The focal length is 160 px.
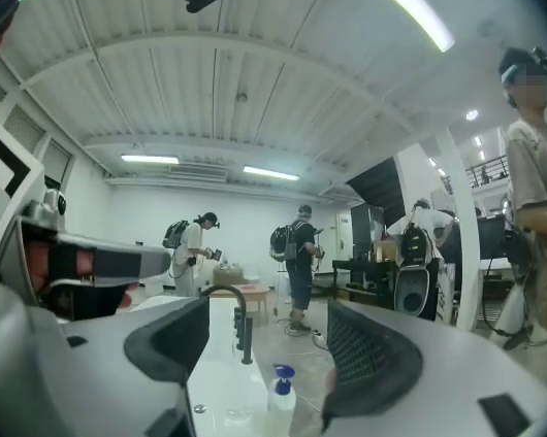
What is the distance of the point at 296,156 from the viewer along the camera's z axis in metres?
2.85

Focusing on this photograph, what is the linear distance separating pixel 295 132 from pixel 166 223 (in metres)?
3.34

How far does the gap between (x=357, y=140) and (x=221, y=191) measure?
125.70 inches

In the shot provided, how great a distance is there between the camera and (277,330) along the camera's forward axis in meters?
1.64

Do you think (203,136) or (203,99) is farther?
(203,136)

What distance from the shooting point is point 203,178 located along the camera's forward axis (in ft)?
10.48

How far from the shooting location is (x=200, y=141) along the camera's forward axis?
2298 millimetres

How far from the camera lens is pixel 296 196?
13.428 ft

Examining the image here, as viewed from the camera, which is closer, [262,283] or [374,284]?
[374,284]

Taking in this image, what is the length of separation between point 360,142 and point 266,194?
238.6 centimetres

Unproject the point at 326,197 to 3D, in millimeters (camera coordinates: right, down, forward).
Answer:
(1514, -604, 4275)

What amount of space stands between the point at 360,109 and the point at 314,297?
3.52 metres

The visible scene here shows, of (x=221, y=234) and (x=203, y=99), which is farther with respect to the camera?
(x=221, y=234)

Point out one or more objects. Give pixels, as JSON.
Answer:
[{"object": "bottle", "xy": [279, 403]}]

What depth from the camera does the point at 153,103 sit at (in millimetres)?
1482

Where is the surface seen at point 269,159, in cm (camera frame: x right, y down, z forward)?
(-6.2, -109.1, 273.9)

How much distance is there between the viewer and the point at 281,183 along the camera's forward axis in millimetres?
4137

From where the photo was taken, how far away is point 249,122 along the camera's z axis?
2.09m
